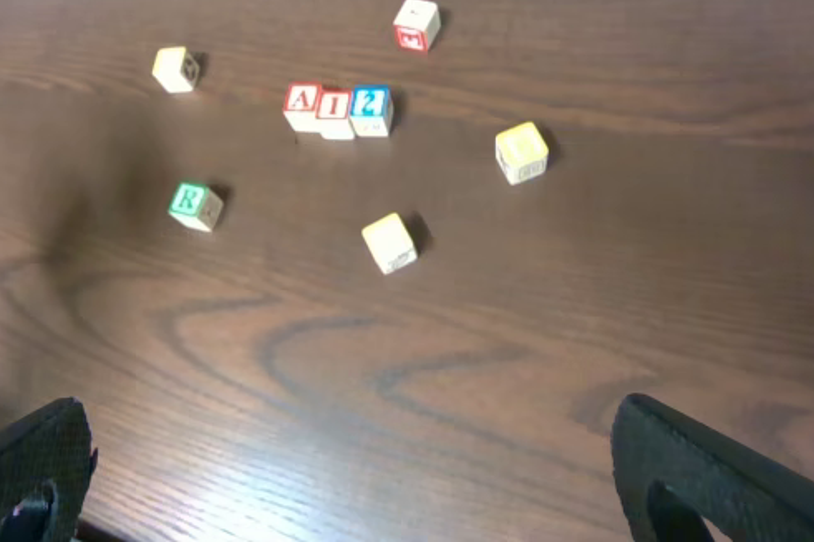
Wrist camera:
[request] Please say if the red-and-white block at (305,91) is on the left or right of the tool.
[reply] left
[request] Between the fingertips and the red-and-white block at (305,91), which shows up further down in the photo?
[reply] the fingertips
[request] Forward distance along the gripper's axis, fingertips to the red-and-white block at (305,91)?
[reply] 40.7 centimetres
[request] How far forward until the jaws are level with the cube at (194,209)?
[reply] 35.1 centimetres
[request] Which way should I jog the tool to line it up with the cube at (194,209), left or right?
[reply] left
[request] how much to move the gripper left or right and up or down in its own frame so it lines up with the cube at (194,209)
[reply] 12.7 centimetres to the left; 9.3 centimetres down
